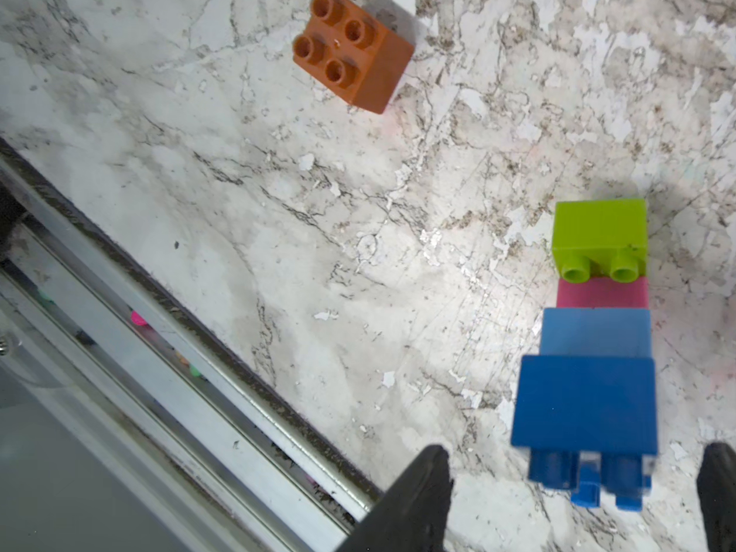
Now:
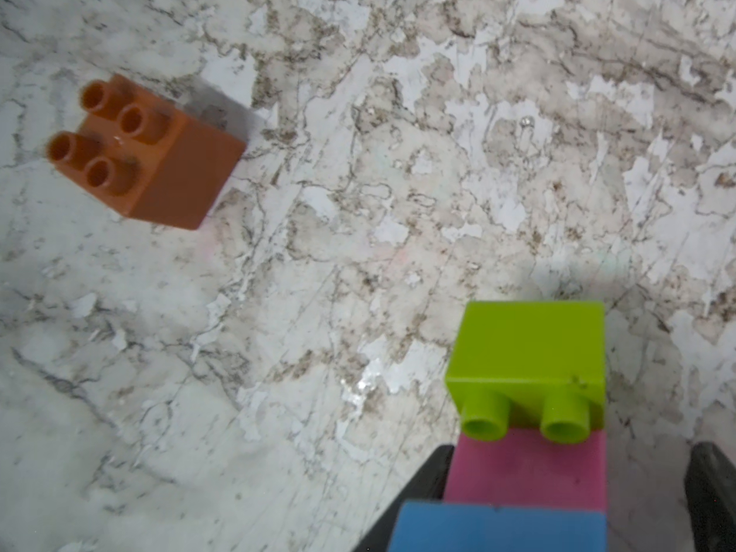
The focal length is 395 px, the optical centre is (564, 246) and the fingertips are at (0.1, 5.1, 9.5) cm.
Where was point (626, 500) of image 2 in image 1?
[679, 328]
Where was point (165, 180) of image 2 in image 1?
[372, 78]
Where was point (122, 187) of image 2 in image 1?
[346, 82]
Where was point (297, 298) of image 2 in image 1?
[459, 173]
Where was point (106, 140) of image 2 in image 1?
[328, 42]
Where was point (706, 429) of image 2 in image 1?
out of view
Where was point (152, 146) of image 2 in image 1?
[363, 50]
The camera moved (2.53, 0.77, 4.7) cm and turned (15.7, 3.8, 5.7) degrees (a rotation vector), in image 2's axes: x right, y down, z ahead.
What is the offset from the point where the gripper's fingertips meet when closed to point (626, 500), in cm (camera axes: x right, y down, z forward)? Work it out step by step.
Match in image 1: (679, 328)
Lens distortion: small, but non-square pixels can throw off triangulation
Depth ≈ 10.3 cm
Right of the camera ≈ 1.6 cm
Down from the camera ≈ 6.2 cm
From the fingertips = (right, down, depth) - fingertips = (1.6, 6.2, 10.3) - (0.1, 5.1, 9.5) = (1.5, 1.1, 0.8) cm
Between the fingers? maybe
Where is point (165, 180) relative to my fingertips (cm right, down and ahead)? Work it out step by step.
Match in image 1: (372, 78)
Lens distortion: small
With the camera's turn undone = (372, 78) rotated by (-15.7, -3.8, -5.7) degrees = (343, 211)
Shift in x = 343 - 165 = 178 px
Pixels from centre = 343 - 564 = -221 px
Depth = (focal length · move right - pixels from centre · move ahead) / shift = (395 · 2.53 - (-221) · 4.7) / 178 = (999.35 - (-1038.7)) / 178 = 2038.05 / 178 = 11.4 cm
Right of the camera = (x - centre x) · depth / focal length = (165 - 564) · 11.4 / 395 = -11.5 cm
Down from the camera = (y - centre y) · depth / focal length = (180 - 246) · 11.4 / 395 = -1.9 cm
From the fingertips = (right, down, depth) - fingertips = (-11.5, -1.9, 11.4) - (0.1, 5.1, 9.5) = (-11.6, -7.0, 1.9) cm
Between the fingers? no
